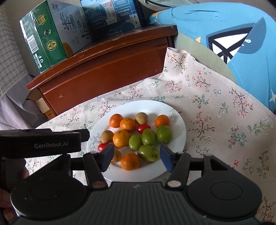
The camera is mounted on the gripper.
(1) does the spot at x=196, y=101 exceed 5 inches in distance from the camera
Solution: yes
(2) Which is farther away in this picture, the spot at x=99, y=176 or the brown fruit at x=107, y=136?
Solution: the brown fruit at x=107, y=136
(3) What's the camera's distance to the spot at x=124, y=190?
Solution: 2.1 inches
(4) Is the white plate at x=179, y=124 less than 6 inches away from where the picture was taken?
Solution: no
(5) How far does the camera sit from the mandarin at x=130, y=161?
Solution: 7.6 inches
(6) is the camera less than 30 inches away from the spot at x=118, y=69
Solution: yes
